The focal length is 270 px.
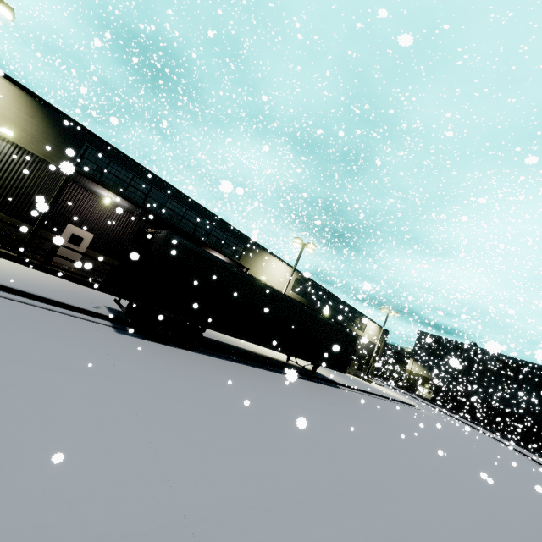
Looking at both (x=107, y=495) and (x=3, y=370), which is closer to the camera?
(x=107, y=495)

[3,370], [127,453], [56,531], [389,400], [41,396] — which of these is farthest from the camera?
[389,400]

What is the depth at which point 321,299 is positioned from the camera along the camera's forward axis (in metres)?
30.8

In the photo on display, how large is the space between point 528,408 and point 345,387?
196 feet

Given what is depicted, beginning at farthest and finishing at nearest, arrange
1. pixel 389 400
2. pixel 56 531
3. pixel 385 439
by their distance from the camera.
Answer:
pixel 389 400, pixel 385 439, pixel 56 531

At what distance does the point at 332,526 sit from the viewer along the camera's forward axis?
13.1ft

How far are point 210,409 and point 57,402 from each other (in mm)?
3058

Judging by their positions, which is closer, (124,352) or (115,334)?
(124,352)

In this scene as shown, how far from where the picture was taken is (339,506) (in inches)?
181

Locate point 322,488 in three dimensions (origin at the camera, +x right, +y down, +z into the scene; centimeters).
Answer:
(93, 395, 493)

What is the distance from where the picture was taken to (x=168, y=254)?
9820 millimetres

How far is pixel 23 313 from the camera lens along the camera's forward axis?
7.14 meters

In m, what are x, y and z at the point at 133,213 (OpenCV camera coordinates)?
(-9.43, -3.92, 18.58)

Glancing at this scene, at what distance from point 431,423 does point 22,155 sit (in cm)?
3292

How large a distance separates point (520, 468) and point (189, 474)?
25.5m

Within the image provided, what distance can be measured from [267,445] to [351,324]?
104 feet

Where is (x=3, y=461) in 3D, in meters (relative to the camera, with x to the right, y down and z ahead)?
(-2.74, 1.96, 2.78)

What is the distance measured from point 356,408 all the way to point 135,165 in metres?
19.3

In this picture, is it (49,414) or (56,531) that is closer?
(56,531)

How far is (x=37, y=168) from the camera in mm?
14336

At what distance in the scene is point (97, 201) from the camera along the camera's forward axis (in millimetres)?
17844

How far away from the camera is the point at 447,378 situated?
6475 centimetres

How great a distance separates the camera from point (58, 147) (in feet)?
48.4
